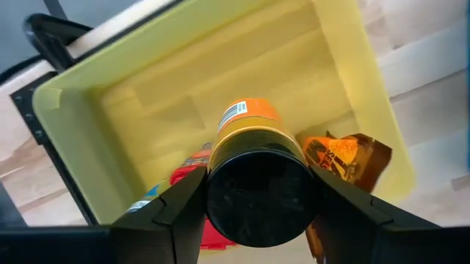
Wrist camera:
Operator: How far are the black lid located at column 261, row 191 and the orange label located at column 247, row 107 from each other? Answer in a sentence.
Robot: The distance of the black lid located at column 261, row 191 from the orange label located at column 247, row 107 is about 5.7 centimetres.
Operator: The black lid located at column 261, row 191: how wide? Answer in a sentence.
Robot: For the black lid located at column 261, row 191, the width is 4.0 centimetres.
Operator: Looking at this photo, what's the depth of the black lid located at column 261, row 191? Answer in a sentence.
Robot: The camera sees the black lid located at column 261, row 191 at a depth of 8.6 centimetres.
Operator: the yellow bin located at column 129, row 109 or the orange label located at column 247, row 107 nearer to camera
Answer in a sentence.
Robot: Between the yellow bin located at column 129, row 109 and the orange label located at column 247, row 107, the one that comes first in depth is the orange label.
